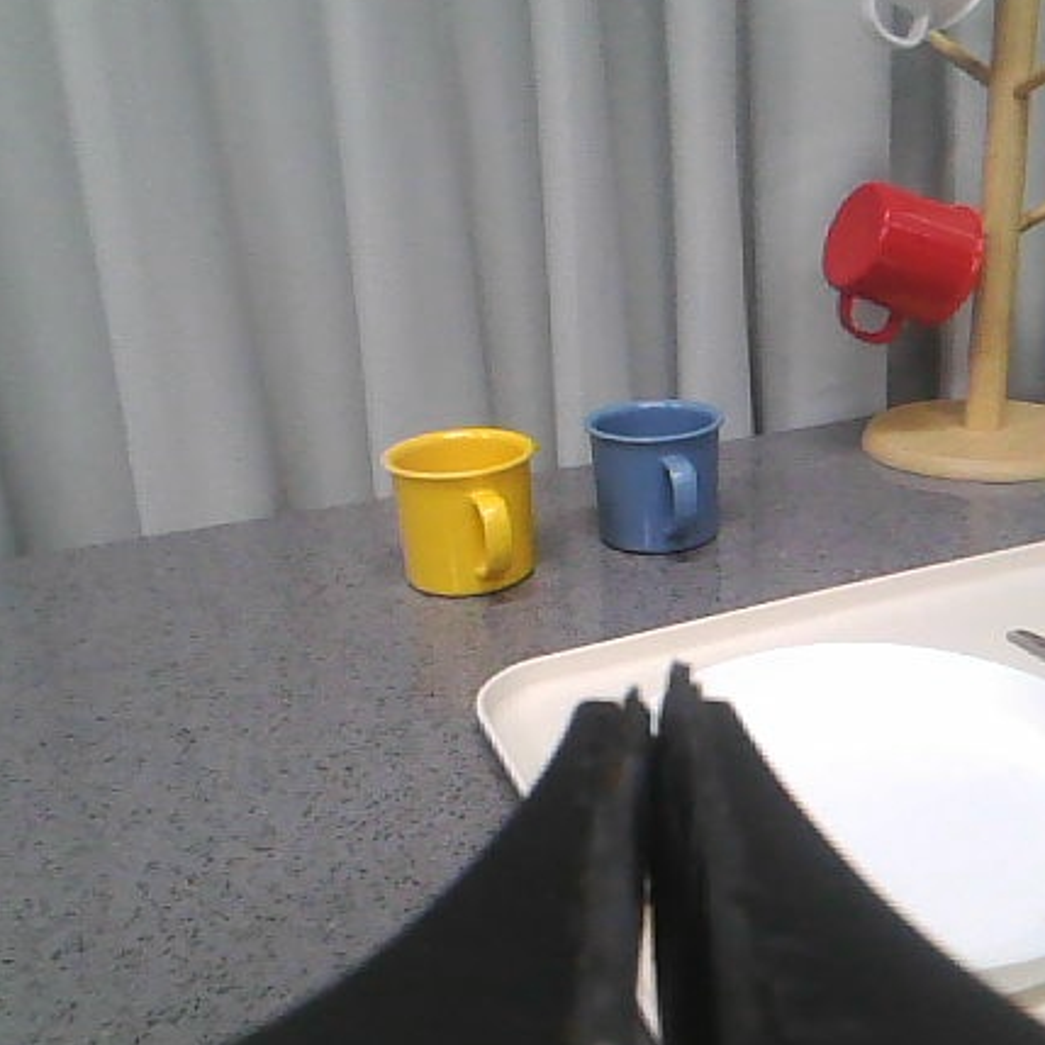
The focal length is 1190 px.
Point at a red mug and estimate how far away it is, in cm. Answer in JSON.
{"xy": [904, 252], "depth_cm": 69.0}
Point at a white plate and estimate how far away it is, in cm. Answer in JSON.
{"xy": [980, 792], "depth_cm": 41.7}
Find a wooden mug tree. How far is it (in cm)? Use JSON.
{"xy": [980, 439], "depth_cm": 77.5}
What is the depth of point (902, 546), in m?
0.64
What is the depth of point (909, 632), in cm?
54.4
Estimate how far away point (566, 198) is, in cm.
73.9
